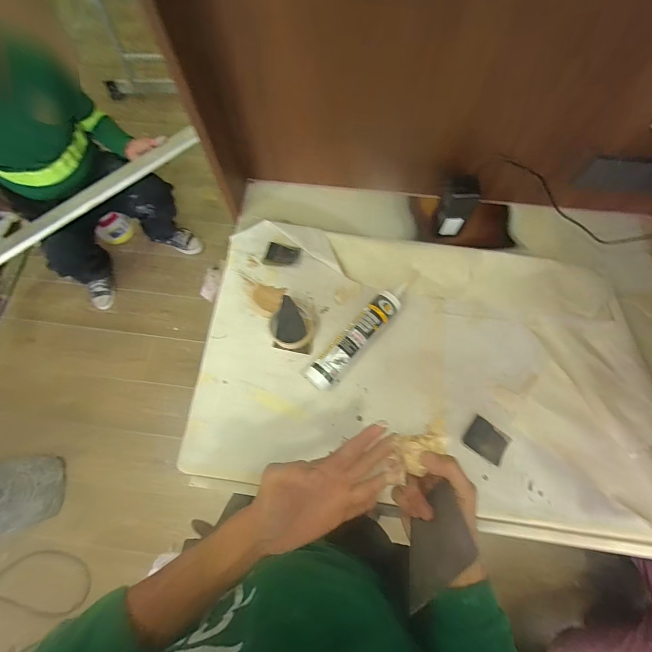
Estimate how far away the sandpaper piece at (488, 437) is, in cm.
58.7
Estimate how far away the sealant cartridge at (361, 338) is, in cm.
63.3
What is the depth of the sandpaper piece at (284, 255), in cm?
70.8
